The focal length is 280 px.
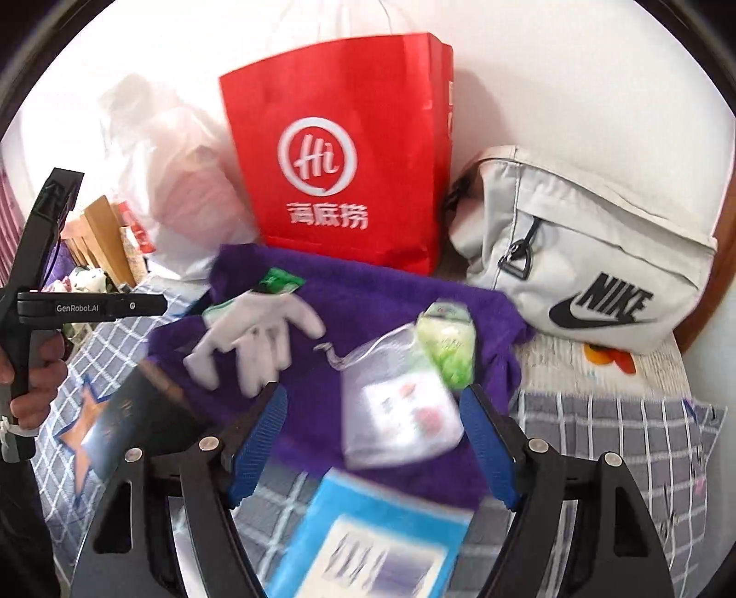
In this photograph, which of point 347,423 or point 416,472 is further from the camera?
point 347,423

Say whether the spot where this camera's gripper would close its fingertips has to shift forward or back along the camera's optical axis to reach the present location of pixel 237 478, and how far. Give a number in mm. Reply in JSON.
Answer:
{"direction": "back", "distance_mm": 69}

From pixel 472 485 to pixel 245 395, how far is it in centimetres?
20.1

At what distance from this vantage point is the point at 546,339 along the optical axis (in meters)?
0.27

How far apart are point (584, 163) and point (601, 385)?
0.27 metres

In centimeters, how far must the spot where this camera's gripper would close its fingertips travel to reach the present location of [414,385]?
9.0

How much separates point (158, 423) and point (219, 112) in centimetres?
44.9

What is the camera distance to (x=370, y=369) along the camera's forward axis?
234mm

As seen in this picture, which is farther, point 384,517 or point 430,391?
point 430,391

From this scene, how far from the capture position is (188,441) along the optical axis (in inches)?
7.64

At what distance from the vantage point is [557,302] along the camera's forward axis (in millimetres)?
235

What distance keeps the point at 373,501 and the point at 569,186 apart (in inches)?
10.99

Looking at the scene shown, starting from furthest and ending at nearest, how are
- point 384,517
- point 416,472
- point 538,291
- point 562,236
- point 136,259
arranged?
point 136,259
point 538,291
point 562,236
point 416,472
point 384,517

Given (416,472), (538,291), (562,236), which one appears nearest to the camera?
(416,472)

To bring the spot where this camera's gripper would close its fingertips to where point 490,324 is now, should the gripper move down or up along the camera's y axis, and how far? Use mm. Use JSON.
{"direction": "up", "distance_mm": 26}

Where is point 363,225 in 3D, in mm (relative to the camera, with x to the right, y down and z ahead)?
(-11, -90, 282)

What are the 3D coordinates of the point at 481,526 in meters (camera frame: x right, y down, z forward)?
(0.078, 0.155, 0.153)

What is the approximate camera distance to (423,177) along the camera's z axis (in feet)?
0.75

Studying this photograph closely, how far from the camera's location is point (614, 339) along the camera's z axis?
22.7 cm

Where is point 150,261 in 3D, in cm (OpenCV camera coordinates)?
(-39.2, -9.0, 37.9)

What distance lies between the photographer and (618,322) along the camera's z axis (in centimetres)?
21.3

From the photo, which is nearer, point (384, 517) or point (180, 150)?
point (384, 517)

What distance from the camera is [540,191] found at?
8.00 inches

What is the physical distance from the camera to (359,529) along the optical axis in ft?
0.39

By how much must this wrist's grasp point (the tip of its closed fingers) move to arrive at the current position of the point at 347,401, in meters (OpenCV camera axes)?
(-0.023, 0.037, 0.100)

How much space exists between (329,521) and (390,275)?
236mm

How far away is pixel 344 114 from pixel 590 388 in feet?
1.15
